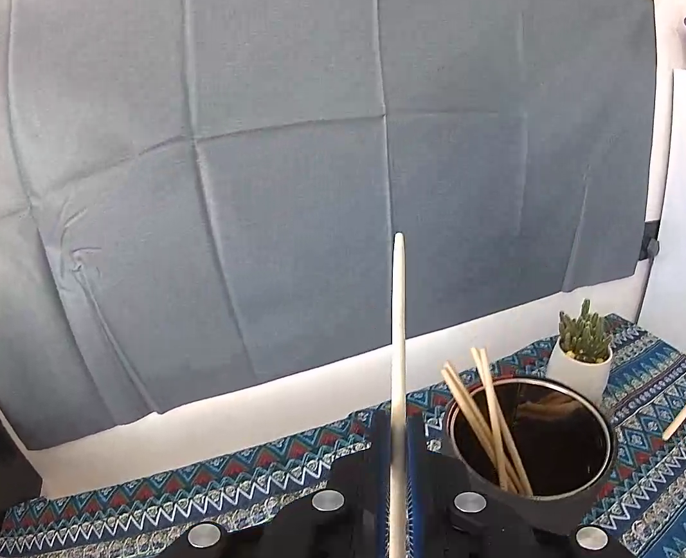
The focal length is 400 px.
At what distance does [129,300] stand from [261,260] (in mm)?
158

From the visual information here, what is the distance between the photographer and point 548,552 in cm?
5.6

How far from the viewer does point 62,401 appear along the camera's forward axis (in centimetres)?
40.2

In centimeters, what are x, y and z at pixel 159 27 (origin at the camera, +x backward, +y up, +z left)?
(-30.6, 25.2, 18.9)

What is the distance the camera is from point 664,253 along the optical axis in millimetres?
667

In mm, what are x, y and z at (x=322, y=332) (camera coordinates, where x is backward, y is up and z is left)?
(-497, -67, 26)

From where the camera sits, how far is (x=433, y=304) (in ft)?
1.768

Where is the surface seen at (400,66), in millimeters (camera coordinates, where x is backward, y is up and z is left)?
(-400, 242, -57)

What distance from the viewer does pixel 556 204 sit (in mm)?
549

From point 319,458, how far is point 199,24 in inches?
18.12

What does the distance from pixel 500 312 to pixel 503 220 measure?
15.6cm

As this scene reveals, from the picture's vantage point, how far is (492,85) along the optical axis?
0.440m

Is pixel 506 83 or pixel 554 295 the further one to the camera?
pixel 554 295

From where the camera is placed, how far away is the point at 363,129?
416 millimetres

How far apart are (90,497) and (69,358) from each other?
0.164m

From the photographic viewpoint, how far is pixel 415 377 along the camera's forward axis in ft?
1.898

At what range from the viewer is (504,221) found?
525 millimetres

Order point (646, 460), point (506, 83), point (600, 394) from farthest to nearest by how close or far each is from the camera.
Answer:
point (506, 83), point (600, 394), point (646, 460)

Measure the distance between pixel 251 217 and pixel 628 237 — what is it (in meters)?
0.704

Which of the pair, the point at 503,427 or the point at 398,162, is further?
the point at 398,162

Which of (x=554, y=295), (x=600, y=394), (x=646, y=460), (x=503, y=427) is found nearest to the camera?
(x=503, y=427)

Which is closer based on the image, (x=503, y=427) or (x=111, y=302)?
(x=503, y=427)

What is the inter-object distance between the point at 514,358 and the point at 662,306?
533 millimetres
